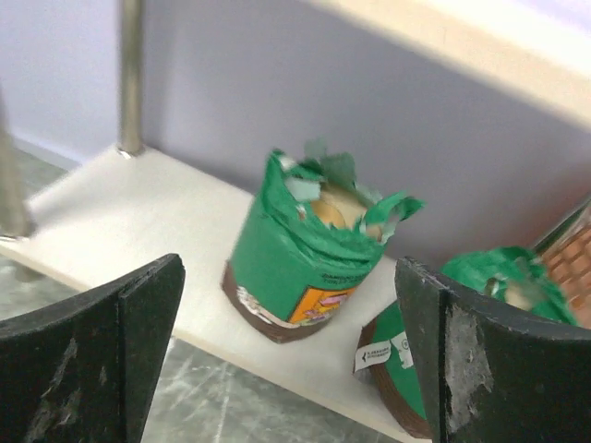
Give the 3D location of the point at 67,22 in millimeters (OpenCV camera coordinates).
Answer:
(-249, -209, 381)

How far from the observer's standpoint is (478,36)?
0.124m

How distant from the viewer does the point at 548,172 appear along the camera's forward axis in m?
0.379

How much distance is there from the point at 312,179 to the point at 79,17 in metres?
0.312

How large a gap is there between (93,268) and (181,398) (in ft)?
0.465

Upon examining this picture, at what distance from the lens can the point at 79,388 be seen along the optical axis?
82 mm

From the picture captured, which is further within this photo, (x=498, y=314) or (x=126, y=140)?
(x=126, y=140)

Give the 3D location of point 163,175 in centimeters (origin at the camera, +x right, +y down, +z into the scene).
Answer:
(-16.4, -5.1, 42.9)

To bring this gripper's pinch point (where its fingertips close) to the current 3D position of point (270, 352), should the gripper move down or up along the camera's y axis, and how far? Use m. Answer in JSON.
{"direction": "down", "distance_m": 0.100}

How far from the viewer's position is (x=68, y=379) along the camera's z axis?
7.8 centimetres

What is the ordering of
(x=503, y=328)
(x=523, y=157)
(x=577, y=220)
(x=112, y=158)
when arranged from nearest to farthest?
(x=503, y=328), (x=577, y=220), (x=523, y=157), (x=112, y=158)

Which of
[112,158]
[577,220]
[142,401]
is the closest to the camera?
[142,401]

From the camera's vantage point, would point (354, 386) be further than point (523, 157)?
No

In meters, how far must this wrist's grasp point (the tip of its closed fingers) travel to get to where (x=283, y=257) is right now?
0.113

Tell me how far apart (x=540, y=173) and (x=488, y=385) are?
384 millimetres

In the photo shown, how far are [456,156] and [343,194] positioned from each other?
0.163 meters

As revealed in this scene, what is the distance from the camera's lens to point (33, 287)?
1.164ft

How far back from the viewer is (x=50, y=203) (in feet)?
1.154

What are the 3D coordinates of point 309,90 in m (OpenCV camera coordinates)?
(0.008, -0.134, 0.380)

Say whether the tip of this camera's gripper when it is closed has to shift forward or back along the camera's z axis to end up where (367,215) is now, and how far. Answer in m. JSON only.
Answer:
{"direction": "forward", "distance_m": 0.092}

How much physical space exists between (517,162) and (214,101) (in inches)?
13.21

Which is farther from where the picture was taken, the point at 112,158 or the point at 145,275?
the point at 112,158

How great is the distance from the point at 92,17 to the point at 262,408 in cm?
43.1

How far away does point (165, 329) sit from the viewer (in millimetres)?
131

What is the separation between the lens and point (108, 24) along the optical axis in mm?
374

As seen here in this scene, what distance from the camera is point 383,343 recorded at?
300 mm

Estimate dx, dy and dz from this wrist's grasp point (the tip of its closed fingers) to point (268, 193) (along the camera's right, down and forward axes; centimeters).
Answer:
(-2.2, -3.6, 11.6)
